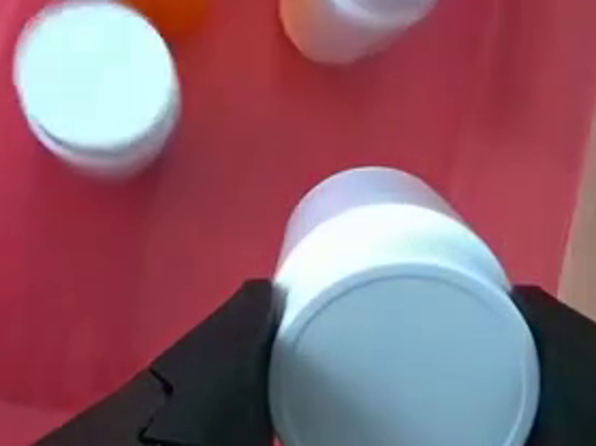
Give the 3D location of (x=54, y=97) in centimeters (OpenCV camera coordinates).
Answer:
(-5.8, -3.0, 16.8)

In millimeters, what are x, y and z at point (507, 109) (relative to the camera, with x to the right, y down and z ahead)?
(86, -47, 278)

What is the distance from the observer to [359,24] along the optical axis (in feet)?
0.68

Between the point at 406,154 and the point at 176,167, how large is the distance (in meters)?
0.09

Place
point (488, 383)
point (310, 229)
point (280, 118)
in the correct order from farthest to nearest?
point (280, 118) → point (310, 229) → point (488, 383)

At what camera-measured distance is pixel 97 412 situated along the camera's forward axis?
2.67 inches

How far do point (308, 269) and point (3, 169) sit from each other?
0.17 meters

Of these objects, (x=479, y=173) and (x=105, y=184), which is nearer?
(x=105, y=184)

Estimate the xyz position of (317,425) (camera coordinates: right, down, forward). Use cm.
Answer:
(0.3, 2.7, 9.2)

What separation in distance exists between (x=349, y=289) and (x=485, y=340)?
0.02 meters

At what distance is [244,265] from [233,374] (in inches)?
6.89

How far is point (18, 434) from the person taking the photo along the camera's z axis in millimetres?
232

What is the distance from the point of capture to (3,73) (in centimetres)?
23.4

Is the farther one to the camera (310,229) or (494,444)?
(310,229)

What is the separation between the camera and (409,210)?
10.5 centimetres

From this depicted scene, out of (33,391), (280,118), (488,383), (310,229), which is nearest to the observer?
(488,383)

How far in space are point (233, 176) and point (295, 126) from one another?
3.0cm

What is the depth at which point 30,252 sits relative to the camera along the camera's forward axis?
9.22 inches

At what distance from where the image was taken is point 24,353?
23.3cm

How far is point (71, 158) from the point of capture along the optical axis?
0.19 m

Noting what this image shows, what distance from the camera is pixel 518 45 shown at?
0.915ft

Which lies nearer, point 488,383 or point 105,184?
point 488,383

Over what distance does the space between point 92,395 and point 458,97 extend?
17.5 centimetres
